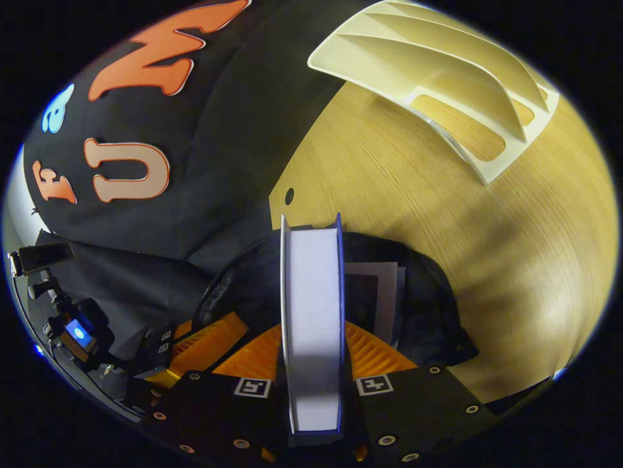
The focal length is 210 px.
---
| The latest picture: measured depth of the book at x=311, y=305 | 11.5 centimeters |
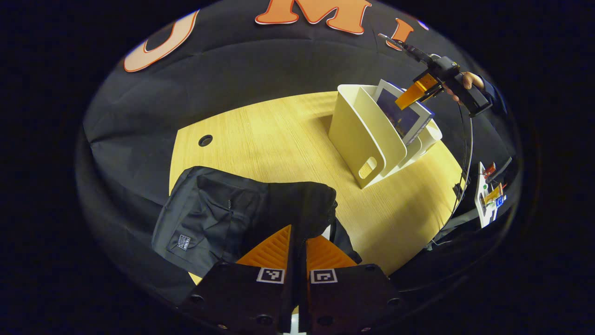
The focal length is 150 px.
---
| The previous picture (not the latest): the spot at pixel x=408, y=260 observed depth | 24.0 centimeters |
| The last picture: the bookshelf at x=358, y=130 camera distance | 31.4 centimeters |
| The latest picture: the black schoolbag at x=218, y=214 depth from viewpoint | 27.3 centimeters |
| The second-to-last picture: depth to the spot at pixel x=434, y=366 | 6.2 centimeters |
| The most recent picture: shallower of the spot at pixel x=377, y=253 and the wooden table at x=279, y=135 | The spot at pixel x=377, y=253 |
